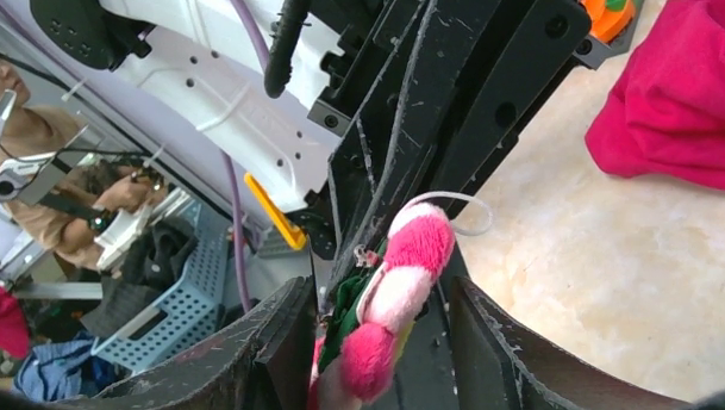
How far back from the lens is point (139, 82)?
434 millimetres

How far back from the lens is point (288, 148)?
478 millimetres

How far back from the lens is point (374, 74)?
208 millimetres

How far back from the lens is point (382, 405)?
458 millimetres

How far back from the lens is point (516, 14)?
172 millimetres

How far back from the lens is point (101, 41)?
388 millimetres

